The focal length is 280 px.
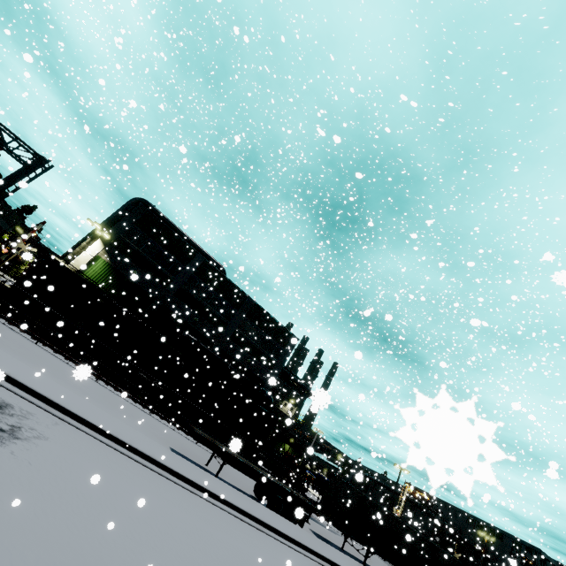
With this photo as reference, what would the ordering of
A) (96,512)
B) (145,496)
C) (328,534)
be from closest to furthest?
(96,512) < (145,496) < (328,534)

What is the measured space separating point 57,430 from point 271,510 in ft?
40.8

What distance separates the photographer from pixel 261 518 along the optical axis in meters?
12.8

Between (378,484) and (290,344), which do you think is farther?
(378,484)

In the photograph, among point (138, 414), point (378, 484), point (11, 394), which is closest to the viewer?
point (11, 394)

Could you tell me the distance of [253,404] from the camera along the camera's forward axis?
27984 mm

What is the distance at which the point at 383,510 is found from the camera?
21.1 meters

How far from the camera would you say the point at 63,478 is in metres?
6.55

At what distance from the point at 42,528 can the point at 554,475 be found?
782 centimetres

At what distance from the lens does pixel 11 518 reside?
457cm

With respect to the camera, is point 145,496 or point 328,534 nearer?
point 145,496

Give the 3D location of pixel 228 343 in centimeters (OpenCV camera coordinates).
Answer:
(-638, 710, 3319)

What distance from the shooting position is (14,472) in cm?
565

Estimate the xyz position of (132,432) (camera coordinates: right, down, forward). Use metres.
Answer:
(-6.73, 6.65, 12.63)

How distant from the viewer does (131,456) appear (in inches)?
410

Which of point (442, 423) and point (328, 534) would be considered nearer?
point (442, 423)

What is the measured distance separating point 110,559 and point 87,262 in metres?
28.4

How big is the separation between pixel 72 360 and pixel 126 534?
1671 cm

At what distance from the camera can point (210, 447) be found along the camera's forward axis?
53.7ft

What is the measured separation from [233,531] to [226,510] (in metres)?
1.62

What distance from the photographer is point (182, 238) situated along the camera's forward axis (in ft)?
110

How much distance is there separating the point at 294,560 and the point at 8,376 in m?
12.8

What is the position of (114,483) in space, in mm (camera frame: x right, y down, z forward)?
(-4695, 5582, 7887)
